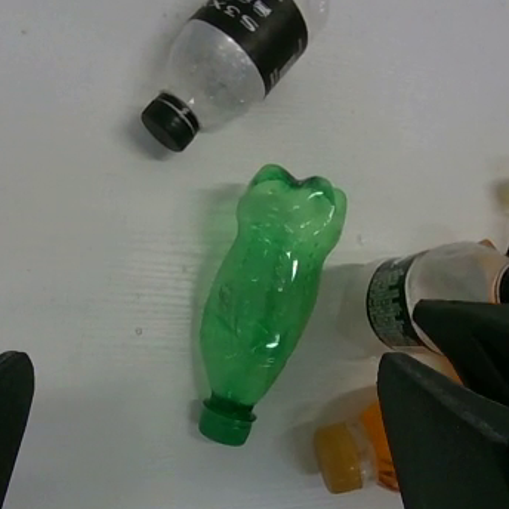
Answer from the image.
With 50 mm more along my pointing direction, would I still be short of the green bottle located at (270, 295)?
Yes.

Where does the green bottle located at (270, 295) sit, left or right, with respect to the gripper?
right

